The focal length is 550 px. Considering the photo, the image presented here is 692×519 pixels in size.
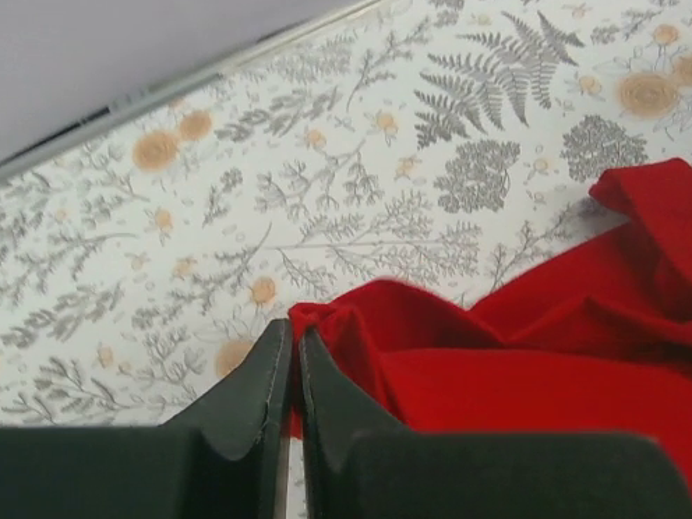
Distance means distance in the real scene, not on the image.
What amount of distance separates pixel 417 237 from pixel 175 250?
18.7 cm

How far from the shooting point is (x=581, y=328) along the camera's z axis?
31.1 cm

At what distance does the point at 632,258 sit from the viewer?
36.4 cm

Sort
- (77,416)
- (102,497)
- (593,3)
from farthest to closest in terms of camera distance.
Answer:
(593,3), (77,416), (102,497)

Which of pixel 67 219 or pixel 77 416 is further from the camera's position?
pixel 67 219

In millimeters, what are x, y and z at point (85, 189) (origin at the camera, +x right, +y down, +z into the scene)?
(-222, -60, 449)

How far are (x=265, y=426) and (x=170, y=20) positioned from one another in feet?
1.47

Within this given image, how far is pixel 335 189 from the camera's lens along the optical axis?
16.74 inches

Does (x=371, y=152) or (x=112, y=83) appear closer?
(x=371, y=152)

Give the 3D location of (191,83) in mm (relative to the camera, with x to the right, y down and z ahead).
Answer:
(-138, -158, 482)

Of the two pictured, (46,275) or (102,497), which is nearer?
(102,497)

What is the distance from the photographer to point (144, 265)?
0.42m

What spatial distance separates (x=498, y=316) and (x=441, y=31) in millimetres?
255

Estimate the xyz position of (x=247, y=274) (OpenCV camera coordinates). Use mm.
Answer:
(-74, 11, 407)

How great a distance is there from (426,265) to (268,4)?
0.885 feet

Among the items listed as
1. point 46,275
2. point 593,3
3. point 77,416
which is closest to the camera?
point 77,416

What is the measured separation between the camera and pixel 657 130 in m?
0.42

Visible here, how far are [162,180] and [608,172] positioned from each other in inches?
12.86

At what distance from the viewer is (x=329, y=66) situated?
0.47 meters

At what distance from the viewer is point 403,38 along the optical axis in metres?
0.47

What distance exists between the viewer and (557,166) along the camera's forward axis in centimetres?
41.4

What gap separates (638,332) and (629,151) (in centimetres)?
15.9

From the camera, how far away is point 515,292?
1.201 feet
